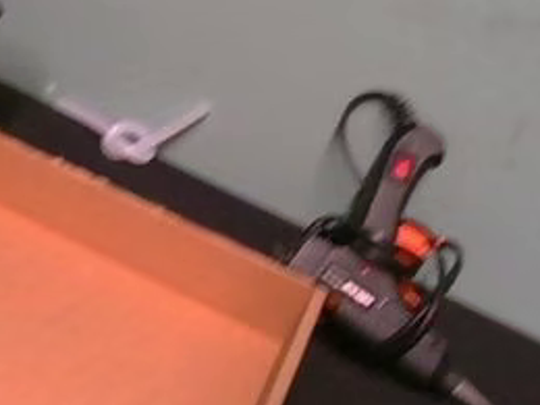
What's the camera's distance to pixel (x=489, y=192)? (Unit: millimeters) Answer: 427 millimeters
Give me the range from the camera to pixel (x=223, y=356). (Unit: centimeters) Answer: 37.4 centimeters
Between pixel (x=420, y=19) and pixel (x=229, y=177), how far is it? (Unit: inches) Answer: 5.6 inches
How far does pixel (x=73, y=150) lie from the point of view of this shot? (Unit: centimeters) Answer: 46.6 centimeters
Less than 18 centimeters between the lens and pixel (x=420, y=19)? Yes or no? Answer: no
